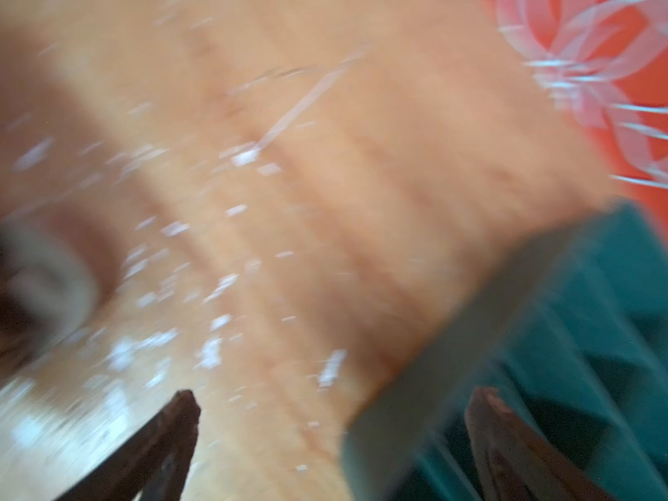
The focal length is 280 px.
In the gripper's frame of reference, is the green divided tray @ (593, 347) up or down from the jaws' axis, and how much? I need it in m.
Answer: 0.099 metres down.
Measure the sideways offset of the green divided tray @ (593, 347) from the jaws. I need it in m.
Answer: 0.229 metres right.
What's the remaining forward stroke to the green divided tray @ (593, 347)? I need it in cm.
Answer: 11.6 centimetres.
